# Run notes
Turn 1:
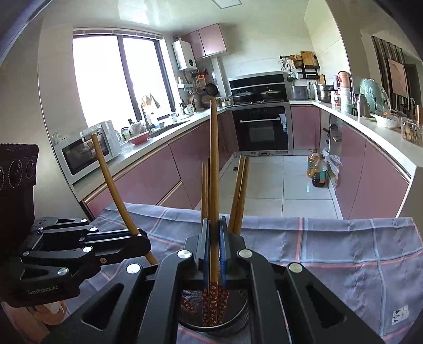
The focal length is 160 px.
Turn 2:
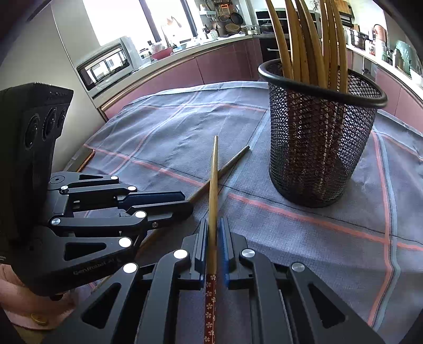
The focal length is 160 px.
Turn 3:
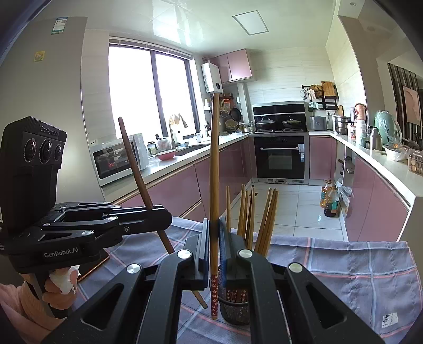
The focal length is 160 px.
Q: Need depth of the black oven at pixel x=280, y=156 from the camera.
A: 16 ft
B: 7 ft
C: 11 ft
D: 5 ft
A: B
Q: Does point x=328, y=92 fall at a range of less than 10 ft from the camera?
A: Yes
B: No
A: A
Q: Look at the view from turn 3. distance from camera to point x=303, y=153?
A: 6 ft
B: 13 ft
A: A
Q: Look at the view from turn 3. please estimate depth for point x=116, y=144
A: 3 ft
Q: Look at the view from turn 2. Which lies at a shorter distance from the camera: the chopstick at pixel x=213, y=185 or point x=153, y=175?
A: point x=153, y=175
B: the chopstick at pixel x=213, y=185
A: B
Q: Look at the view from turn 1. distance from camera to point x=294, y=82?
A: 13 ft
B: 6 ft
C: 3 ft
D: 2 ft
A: B
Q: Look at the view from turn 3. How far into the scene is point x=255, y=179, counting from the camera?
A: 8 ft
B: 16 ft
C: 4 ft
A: A
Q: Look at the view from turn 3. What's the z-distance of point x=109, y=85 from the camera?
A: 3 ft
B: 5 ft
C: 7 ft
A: A
